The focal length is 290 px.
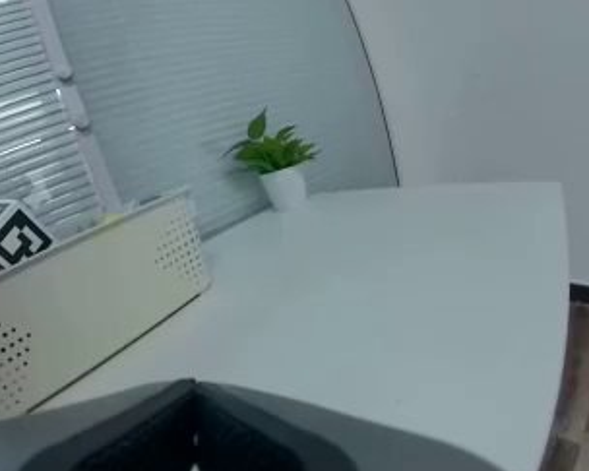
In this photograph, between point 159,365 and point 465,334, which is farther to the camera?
point 159,365

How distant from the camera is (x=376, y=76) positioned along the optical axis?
3.621 ft

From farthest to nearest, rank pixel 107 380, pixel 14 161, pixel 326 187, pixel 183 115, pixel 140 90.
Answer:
pixel 326 187 > pixel 183 115 > pixel 140 90 > pixel 14 161 > pixel 107 380

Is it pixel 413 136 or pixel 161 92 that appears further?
pixel 413 136

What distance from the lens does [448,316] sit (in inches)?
9.30

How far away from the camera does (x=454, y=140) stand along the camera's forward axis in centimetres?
109.8

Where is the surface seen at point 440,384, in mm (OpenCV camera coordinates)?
(98, 93, 178)

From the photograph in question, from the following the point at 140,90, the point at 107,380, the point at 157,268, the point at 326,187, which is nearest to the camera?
the point at 107,380

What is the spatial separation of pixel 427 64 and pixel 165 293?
46.77 inches

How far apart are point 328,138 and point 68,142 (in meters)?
0.732

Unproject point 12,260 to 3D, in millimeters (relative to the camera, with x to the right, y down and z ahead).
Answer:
(-248, 22, 183)

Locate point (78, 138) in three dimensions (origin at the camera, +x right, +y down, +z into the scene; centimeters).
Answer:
(-38.8, -18.9, 42.9)

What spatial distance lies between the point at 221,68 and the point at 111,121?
311 millimetres

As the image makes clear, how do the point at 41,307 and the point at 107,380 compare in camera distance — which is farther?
the point at 107,380

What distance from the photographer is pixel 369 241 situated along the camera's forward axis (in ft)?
1.351

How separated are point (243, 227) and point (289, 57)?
0.542 metres

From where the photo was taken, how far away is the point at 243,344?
0.261m

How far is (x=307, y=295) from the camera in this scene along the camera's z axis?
1.047 ft

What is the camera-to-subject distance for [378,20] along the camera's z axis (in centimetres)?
101.1

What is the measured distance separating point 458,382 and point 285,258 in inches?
11.09

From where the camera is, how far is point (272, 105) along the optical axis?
76.6 centimetres

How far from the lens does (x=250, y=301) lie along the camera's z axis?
1.087ft

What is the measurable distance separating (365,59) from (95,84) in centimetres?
97.4
